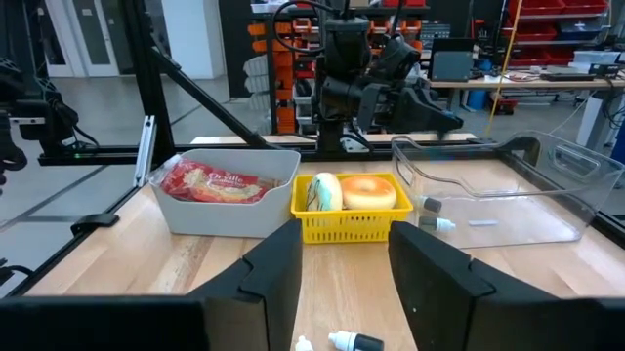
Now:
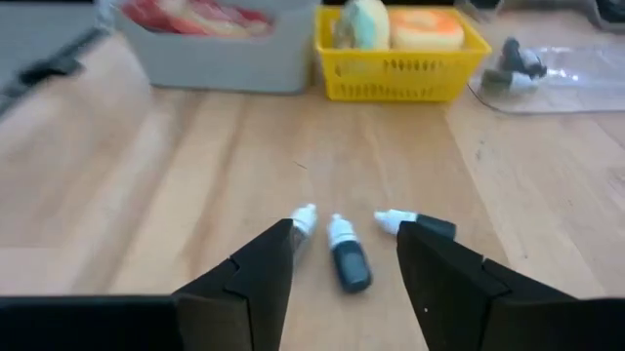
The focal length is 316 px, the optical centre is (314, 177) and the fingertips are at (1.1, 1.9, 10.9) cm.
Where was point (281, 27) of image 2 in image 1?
[269, 196]
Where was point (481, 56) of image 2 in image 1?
[406, 212]
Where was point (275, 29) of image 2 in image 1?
[265, 197]
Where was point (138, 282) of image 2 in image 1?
out of view
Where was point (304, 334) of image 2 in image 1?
out of view
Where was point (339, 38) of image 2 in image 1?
[310, 199]
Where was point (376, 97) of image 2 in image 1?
[336, 240]
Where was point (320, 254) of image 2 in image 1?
out of view
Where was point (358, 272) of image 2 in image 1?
out of view
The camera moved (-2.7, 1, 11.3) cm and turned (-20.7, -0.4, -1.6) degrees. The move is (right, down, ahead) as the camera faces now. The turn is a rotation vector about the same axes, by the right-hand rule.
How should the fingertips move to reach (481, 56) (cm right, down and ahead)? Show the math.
Match in image 1: (406, 212)
Lens distortion: small
With the camera's turn undone = (406, 212) rotated by (20.7, 0.4, 1.6) degrees = (411, 99)
Parallax in x = 411 - 481 = -70 px
Pixels from centre = 411 - 314 = 97 px
Depth = (focal length · move right - pixels from centre · move ahead) / parallax = (316 · (-2.7) - 97 · 11.3) / (-70) = (-853.2 - 1096.1) / (-70) = -1949.3 / (-70) = 27.8 cm
Right of the camera ≈ 14.9 cm
Down from the camera ≈ -10.9 cm
Offset = (right, down, depth) - fingertips = (14.9, -10.9, 27.8) - (1.1, 1.9, 10.9) = (13.8, -12.8, 16.9) cm
Between the fingers? no
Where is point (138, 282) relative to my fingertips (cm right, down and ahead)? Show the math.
Match in image 1: out of view, so can't triangulate
Depth by eye ≈ 18.1 cm
Right of the camera = (x - centre x) · depth / focal length = (138 - 314) · 18.1 / 316 = -10.1 cm
Down from the camera = (y - centre y) · depth / focal length = (282 - 177) · 18.1 / 316 = 6.0 cm
Offset = (right, down, depth) - fingertips = (-10.1, 6.0, 18.1) - (1.1, 1.9, 10.9) = (-11.2, 4.1, 7.2) cm
Between the fingers? no
